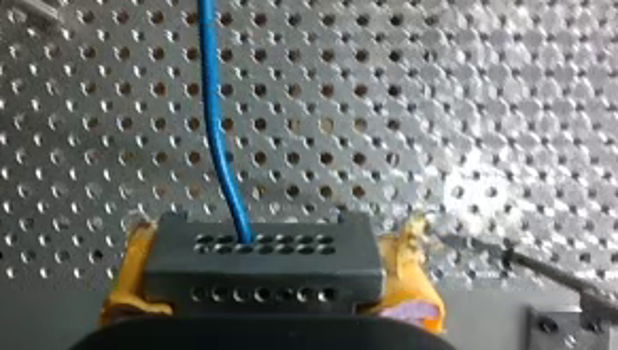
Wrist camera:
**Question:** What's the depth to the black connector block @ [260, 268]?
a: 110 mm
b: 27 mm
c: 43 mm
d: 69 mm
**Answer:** a

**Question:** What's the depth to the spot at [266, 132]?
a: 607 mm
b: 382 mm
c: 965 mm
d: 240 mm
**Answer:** b

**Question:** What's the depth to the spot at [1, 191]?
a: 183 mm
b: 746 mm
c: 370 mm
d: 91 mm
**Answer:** c

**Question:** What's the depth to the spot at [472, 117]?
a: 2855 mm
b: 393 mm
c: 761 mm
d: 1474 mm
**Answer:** b

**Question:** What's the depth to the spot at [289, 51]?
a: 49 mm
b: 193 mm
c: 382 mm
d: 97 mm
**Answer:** c

